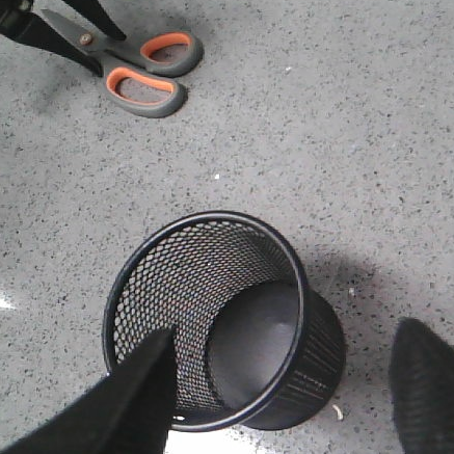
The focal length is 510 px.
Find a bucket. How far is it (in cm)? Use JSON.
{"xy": [318, 369], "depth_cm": 23.1}
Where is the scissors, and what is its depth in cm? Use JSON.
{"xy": [141, 73], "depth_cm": 39.4}
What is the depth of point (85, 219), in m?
0.364
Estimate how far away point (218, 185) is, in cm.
34.5
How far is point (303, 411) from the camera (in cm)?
25.1
